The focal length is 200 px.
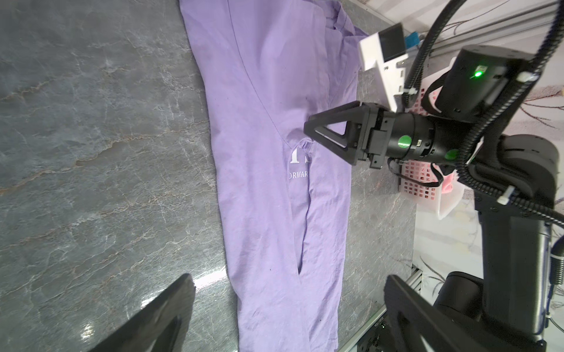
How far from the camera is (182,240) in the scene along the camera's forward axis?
0.774 feet

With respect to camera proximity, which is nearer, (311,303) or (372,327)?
(311,303)

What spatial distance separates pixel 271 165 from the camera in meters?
0.293

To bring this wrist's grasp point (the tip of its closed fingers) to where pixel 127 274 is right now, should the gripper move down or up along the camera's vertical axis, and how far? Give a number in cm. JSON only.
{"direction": "down", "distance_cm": 4.9}

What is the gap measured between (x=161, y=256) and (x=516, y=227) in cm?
38.9

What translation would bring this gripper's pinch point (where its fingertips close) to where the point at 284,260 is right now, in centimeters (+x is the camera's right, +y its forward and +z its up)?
(-0.2, 24.1, -8.8)

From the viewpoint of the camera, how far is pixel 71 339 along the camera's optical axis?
7.38 inches

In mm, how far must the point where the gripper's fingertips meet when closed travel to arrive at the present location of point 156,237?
191

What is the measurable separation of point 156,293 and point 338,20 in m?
0.463

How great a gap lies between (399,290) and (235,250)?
0.776 ft

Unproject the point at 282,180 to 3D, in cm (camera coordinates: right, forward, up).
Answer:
(-0.5, 30.8, -0.9)

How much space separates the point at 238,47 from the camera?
246mm

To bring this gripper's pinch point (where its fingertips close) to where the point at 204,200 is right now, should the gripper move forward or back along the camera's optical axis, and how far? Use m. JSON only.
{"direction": "forward", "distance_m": 0.150}

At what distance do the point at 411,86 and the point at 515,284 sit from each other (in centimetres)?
25.3

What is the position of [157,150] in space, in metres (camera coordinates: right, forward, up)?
(-0.138, 0.210, 0.023)

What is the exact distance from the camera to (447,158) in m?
0.235

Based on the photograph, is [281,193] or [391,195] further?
[391,195]

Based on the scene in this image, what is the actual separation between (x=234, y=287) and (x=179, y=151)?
0.635 ft

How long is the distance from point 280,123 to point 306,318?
0.359m

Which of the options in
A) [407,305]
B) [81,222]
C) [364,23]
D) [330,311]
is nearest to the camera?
[407,305]

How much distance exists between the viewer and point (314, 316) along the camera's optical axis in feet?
1.335

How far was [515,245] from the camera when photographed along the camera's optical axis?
0.712ft

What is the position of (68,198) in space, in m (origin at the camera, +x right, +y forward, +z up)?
(-0.194, 0.175, -0.020)

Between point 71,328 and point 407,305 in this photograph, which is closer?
point 407,305

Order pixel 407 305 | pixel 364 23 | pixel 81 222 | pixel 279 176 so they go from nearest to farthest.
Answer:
pixel 407 305
pixel 81 222
pixel 279 176
pixel 364 23

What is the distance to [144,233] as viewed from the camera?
21.2 cm

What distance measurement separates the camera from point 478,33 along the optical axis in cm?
53.7
